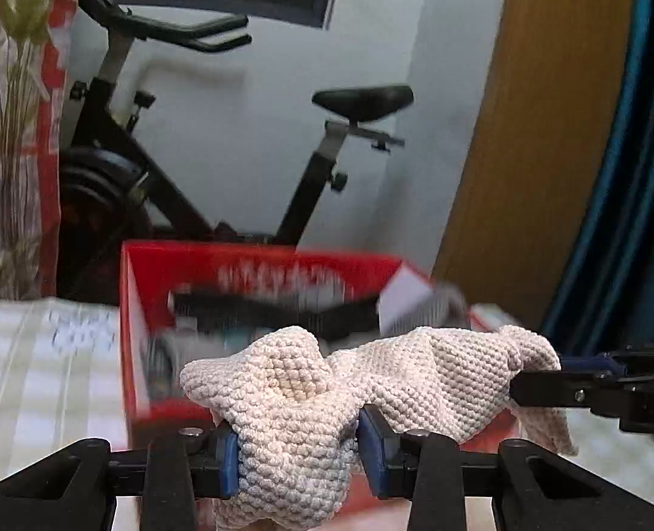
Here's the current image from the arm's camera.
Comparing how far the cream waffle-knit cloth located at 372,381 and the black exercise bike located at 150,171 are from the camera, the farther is the black exercise bike.
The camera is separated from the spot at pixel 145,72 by 1.200 m.
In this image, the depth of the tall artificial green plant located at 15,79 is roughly 0.619 m.
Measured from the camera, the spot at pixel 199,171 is 1.332 m away.
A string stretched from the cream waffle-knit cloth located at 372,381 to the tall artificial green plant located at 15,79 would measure 0.829 m.
